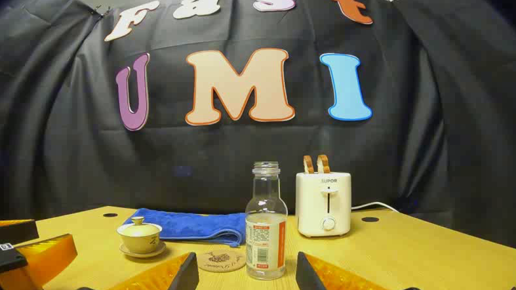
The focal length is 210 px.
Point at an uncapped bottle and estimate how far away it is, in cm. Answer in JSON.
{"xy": [265, 222], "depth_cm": 27.9}
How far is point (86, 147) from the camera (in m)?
0.637
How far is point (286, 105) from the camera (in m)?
0.667
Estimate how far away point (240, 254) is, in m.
0.389
